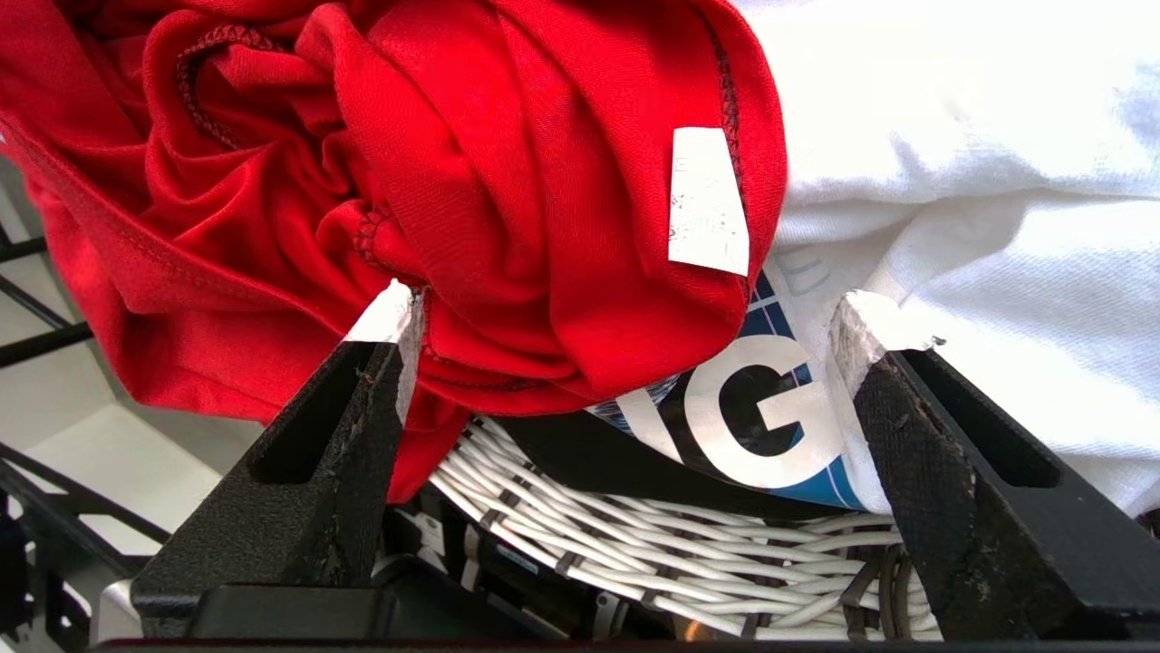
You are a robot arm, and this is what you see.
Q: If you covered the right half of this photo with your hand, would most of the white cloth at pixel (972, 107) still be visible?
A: no
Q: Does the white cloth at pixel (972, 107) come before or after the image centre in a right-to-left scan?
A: before
